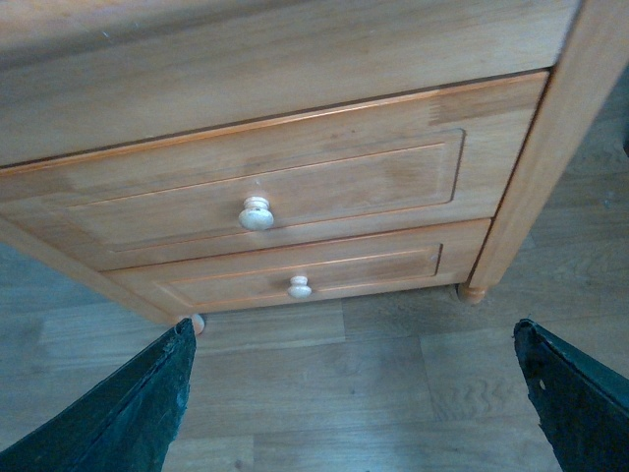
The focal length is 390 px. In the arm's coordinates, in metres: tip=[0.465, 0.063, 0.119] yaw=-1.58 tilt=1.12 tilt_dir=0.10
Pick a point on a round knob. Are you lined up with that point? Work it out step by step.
Round knob: pixel (257, 218)
Where the gripper would land if lowered vertically: (401, 460)
Gap right in the image ≈ -0.075 m
Gap up in the image ≈ 0.126 m
Image right, in the arm's axes = (cos(yaw), sin(yaw)) = (cos(-1.58), sin(-1.58)) = (-0.009, -1.000)
Image up, in the arm's axes = (-sin(yaw), cos(yaw)) = (1.000, -0.009)
Move = gap right × image right + gap up × image up = -0.075 × (-0.009, -1.000) + 0.126 × (1.000, -0.009) = (0.127, 0.074) m
Target = tip + move = (0.465, 0.063) + (0.127, 0.074) = (0.592, 0.137) m
Distance to move = √(0.127² + 0.074²) = 0.147 m
Lined up (within 0.02 m)? 0.147 ≥ 0.02, so no
